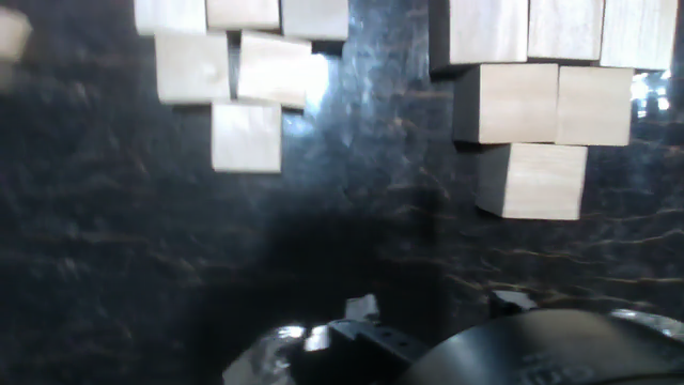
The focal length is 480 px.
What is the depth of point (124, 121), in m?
0.391
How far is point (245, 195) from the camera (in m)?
0.409
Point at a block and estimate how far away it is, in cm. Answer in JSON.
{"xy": [530, 187], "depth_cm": 37.5}
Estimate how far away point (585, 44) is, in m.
0.363
